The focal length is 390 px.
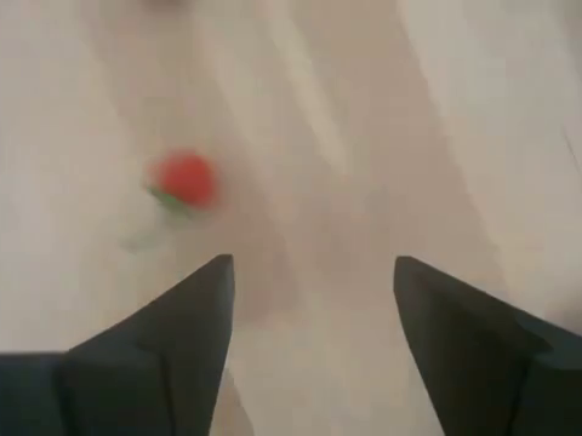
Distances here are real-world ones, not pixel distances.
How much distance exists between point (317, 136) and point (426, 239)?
0.075 metres

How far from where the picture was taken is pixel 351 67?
0.654 feet

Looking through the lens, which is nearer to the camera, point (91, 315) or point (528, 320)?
point (528, 320)

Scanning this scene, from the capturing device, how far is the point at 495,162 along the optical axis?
0.668 feet

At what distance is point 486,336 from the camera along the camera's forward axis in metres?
0.066

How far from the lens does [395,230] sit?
0.657 ft

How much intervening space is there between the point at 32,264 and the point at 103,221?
0.137 feet

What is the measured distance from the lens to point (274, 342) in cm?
19.6

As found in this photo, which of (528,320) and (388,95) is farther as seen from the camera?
(388,95)

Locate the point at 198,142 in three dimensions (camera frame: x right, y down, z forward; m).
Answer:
(-0.046, -0.037, 0.193)

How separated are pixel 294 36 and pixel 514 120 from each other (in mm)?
120

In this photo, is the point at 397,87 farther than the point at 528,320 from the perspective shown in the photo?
Yes

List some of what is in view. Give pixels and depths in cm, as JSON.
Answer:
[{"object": "small strawberry", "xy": [183, 178], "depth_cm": 19.2}]

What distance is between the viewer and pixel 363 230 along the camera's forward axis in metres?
0.199

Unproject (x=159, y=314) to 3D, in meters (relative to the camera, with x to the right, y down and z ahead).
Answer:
(-0.024, 0.018, 0.071)

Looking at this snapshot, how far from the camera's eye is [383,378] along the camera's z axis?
0.199 m

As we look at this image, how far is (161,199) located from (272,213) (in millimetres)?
55

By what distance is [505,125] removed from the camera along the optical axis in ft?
0.670
